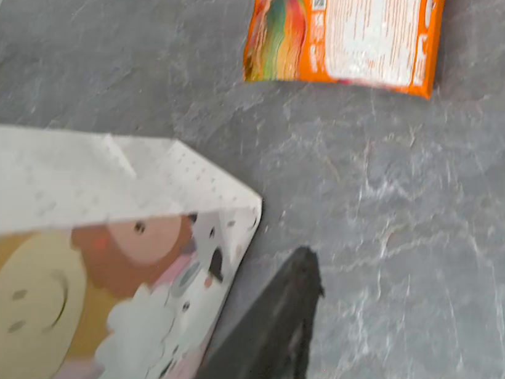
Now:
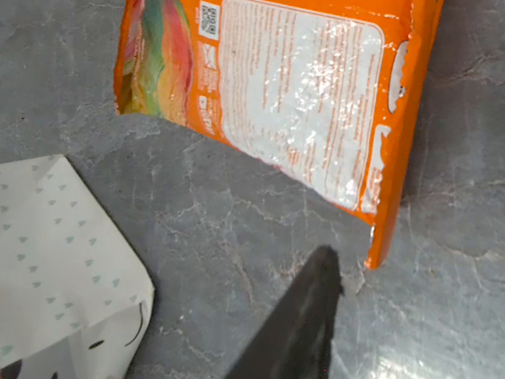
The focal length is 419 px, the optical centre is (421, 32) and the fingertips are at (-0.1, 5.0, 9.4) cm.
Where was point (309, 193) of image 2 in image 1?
[376, 97]
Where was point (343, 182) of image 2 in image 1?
[402, 71]
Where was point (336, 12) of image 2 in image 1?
out of view
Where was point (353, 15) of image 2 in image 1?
out of view
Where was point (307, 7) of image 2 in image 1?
out of view
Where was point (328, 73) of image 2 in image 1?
[391, 14]
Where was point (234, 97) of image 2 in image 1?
[335, 38]
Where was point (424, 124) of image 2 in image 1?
[443, 41]
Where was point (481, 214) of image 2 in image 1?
[479, 77]
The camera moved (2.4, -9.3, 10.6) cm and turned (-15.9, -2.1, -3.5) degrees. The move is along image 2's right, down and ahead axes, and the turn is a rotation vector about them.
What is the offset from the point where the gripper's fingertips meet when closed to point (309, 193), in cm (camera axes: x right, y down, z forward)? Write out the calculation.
Match in image 1: (376, 97)
Lens distortion: small
Without the rotation = (376, 97) rotated by (15.9, 2.1, 3.5) degrees = (391, -22)
Shift in y = -22 - 193 = -215 px
Pixels from centre = -22 - 32 = -54 px
Depth = (focal length * move down - pixels from centre * move ahead) / shift = (419 * (-9.3) - (-54) * 10.6) / (-215) = (-3896.7 - (-572.4)) / (-215) = -3324.3 / (-215) = 15.5 cm
Right of the camera ≈ -4.2 cm
Down from the camera ≈ 5.6 cm
From the fingertips = (right, down, depth) - fingertips = (-4.2, 5.6, 15.5) - (-0.1, 5.0, 9.4) = (-4.1, 0.6, 6.1) cm
Would the fingertips close on that exact spot? no
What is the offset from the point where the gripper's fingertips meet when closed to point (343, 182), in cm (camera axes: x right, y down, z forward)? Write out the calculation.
Match in image 1: (402, 71)
Lens distortion: small
Without the rotation = (402, 71) rotated by (15.9, 2.1, 3.5) degrees = (419, -47)
Shift in y = -47 - 182 = -229 px
Pixels from centre = -47 - 32 = -79 px
Depth = (focal length * move down - pixels from centre * move ahead) / shift = (419 * (-9.3) - (-79) * 10.6) / (-229) = (-3896.7 - (-837.4)) / (-229) = -3059.3 / (-229) = 13.4 cm
Right of the camera ≈ -2.5 cm
Down from the camera ≈ 4.5 cm
From the fingertips = (right, down, depth) - fingertips = (-2.5, 4.5, 13.4) - (-0.1, 5.0, 9.4) = (-2.4, -0.5, 4.0) cm
Would the fingertips close on that exact spot? no
